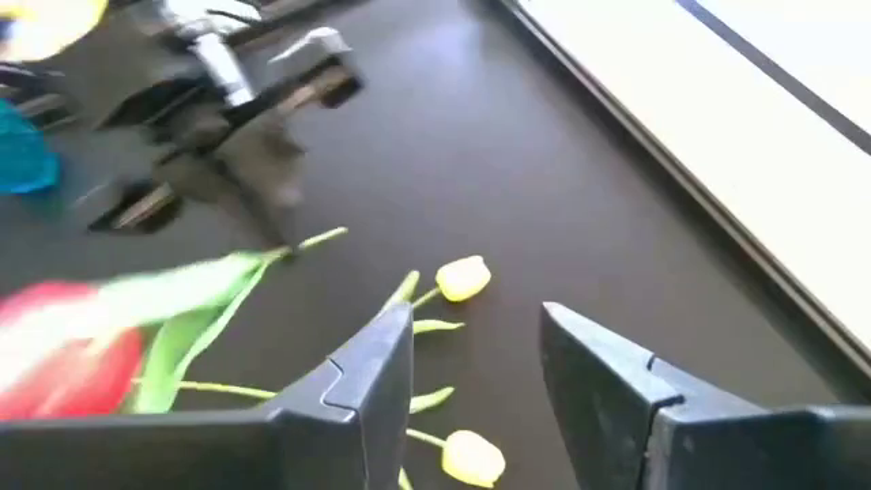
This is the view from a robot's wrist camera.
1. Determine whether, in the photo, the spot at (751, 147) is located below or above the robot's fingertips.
above
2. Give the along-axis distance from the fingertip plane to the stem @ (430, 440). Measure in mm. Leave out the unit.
188
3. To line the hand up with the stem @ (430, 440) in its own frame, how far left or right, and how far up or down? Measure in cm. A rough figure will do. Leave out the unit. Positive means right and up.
-2, -22
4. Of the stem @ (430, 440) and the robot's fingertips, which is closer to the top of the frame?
the robot's fingertips
